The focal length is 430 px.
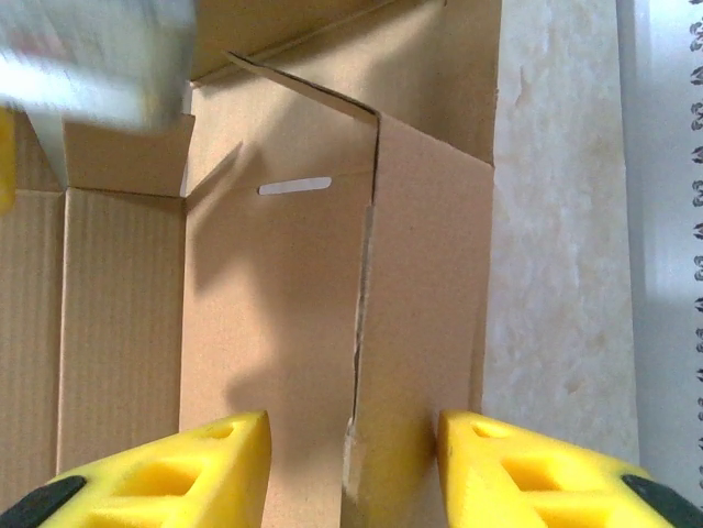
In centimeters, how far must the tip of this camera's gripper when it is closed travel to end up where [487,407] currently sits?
23.1

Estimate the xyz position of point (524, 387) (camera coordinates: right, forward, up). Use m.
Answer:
(0.125, 0.312, -0.086)

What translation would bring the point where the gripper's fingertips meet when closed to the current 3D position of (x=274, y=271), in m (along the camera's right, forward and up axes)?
(-0.031, 0.073, 0.034)

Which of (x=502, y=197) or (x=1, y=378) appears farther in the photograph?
(x=502, y=197)

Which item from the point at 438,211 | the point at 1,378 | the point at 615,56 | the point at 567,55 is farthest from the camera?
the point at 615,56

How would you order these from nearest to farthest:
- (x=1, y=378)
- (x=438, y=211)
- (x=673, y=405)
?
(x=438, y=211)
(x=1, y=378)
(x=673, y=405)

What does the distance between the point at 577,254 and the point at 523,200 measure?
7.1 cm

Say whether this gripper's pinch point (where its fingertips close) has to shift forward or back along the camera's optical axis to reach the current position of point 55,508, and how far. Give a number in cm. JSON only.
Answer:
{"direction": "back", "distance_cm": 3.6}

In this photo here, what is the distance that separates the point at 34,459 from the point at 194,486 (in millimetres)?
168

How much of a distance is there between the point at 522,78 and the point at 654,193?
0.550 feet

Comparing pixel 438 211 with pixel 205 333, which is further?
pixel 205 333

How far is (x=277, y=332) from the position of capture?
0.534ft

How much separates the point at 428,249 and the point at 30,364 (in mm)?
179

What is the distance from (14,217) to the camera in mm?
172

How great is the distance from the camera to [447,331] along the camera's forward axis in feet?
0.29

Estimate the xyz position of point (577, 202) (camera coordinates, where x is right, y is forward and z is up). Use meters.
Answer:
(0.174, 0.331, 0.051)

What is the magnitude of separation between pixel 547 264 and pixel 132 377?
279 millimetres

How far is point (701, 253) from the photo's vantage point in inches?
13.49

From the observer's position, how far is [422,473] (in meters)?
0.09

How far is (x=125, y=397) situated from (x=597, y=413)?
34.7 cm

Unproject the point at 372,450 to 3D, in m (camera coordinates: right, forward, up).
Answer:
(0.004, 0.077, -0.033)

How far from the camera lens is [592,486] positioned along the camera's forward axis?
6.2 centimetres

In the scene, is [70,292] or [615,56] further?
[615,56]

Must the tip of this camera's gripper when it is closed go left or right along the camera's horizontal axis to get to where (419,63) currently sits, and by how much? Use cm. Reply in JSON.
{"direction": "right", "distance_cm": 2.0}

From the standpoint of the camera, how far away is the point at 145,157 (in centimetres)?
18.7

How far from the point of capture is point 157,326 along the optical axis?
0.20 metres

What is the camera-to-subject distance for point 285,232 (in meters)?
0.16
